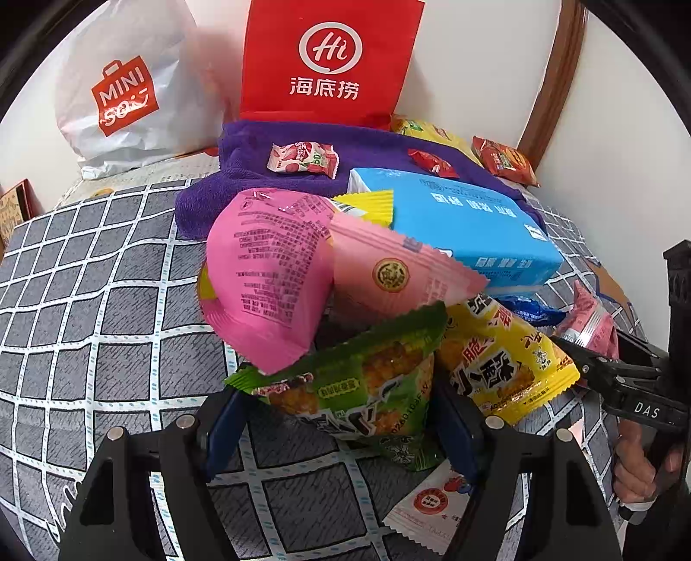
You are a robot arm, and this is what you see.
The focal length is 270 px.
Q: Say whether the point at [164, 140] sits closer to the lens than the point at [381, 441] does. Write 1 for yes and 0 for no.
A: 0
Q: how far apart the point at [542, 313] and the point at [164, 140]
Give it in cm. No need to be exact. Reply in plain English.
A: Best guess: 42 centimetres.
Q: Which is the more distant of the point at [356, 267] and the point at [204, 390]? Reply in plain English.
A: I'd go with the point at [204, 390].
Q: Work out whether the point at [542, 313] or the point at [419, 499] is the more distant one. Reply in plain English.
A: It's the point at [542, 313].
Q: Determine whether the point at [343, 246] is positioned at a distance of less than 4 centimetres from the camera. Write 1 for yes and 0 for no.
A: 0
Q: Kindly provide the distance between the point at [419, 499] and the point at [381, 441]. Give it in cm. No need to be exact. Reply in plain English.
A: Close to 3 centimetres.
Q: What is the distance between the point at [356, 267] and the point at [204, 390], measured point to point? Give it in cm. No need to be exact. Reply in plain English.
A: ~9 centimetres
